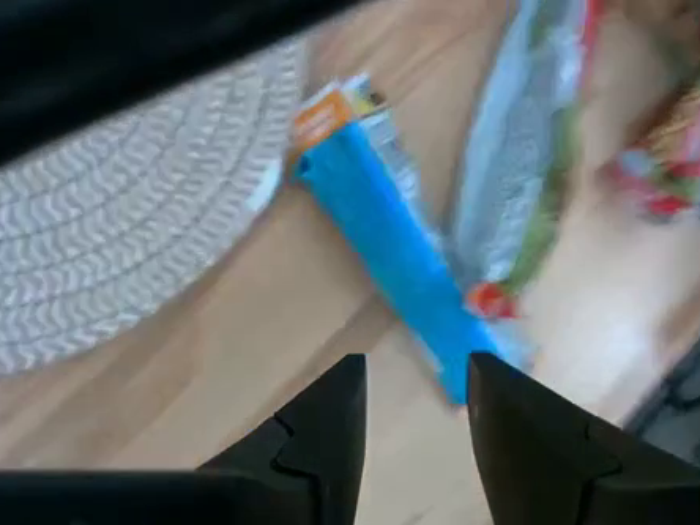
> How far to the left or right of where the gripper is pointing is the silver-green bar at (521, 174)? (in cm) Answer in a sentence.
I need to move sideways to line up with the silver-green bar at (521, 174), and the move is 4.2 cm to the right.
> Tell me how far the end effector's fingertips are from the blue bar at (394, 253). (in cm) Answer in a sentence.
The distance from the fingertips to the blue bar at (394, 253) is 7.4 cm.
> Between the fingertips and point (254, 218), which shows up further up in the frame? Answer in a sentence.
Point (254, 218) is further up in the frame.
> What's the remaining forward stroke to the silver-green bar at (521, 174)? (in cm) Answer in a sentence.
Moving straight along its axis, the tool tip reaches the level of the silver-green bar at (521, 174) after 8.8 cm.
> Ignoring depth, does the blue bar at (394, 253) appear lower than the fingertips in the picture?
No.
